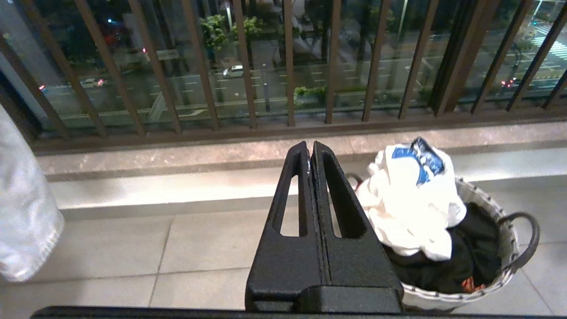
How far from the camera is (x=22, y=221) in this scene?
55.2 cm

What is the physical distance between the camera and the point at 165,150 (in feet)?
3.303

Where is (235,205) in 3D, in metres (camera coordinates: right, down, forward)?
(-0.180, 0.170, 1.130)

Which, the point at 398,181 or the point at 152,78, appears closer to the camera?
the point at 398,181

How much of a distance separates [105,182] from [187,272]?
1.447 feet

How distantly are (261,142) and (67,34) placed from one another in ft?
2.054

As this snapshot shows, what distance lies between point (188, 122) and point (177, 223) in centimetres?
40.7

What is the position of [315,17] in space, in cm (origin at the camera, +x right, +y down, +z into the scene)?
(9.2, -38.9, 76.9)

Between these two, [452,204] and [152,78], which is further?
[152,78]

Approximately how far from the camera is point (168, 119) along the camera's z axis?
0.990 metres

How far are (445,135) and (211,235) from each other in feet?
3.000

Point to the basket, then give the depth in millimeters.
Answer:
(447, 300), 556 millimeters

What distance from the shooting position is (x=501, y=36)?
0.843 metres

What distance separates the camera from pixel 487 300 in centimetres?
86.3

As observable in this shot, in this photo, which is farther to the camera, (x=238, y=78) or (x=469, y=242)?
(x=238, y=78)

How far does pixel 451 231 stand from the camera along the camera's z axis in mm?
665

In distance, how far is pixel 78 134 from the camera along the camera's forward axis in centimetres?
100.8

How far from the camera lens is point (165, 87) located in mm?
875

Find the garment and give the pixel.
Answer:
(411, 199)
